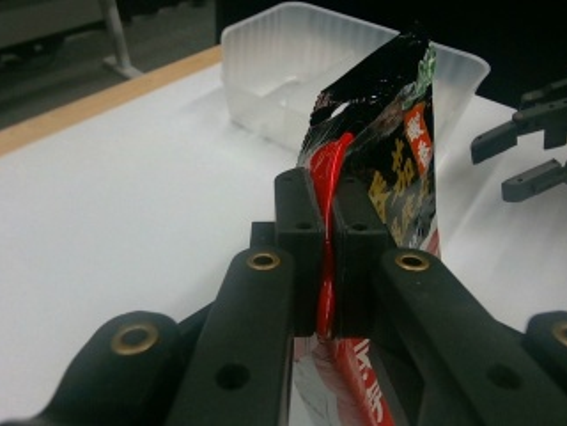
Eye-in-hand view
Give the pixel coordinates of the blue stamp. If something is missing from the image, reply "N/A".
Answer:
N/A
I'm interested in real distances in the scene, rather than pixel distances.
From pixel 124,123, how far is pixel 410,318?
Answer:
42.2 cm
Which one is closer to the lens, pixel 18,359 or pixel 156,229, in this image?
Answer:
pixel 18,359
